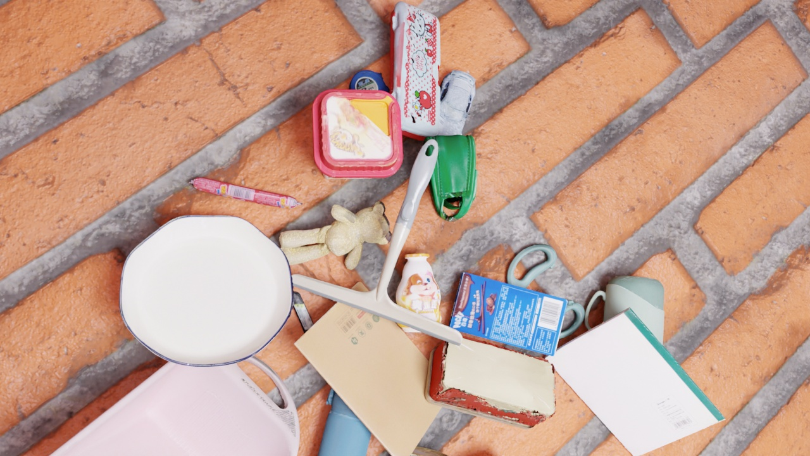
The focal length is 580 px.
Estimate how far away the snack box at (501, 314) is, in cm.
84.1
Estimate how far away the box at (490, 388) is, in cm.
79.7
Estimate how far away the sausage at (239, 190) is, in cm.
80.1
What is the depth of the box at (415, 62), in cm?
84.1
